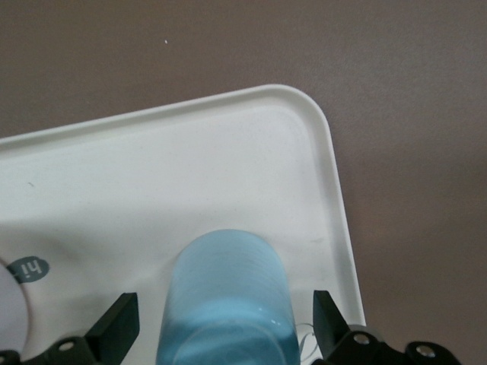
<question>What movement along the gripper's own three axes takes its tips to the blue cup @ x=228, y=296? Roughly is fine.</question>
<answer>0 cm to the right, 2 cm up, 5 cm back.</answer>
